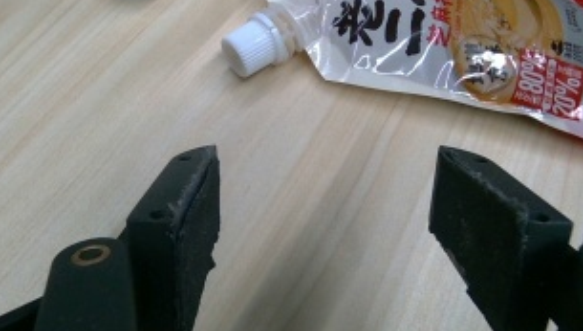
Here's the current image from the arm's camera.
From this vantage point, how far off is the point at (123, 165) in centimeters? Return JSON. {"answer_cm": 14.7}
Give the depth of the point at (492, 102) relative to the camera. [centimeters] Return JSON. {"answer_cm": 16.2}
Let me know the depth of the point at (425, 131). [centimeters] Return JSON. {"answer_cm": 16.5}
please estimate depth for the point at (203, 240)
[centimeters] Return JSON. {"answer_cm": 8.3}
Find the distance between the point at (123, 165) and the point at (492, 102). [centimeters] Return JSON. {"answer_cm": 14.2}
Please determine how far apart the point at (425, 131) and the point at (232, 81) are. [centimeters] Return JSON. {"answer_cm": 7.9}
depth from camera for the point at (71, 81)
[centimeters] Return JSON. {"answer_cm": 15.7}
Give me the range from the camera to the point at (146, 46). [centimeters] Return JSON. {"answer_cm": 16.7}
